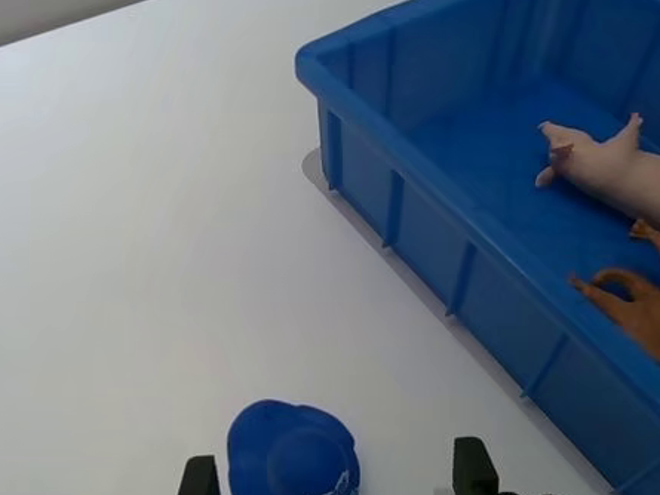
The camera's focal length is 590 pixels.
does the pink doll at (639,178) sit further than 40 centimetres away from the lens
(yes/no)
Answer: no
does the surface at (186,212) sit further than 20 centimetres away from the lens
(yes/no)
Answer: yes
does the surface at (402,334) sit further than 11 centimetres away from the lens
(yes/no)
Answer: yes
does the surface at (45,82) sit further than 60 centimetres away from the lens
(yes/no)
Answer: no
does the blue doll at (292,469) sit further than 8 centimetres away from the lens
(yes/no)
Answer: yes
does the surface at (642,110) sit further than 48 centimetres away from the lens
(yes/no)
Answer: no
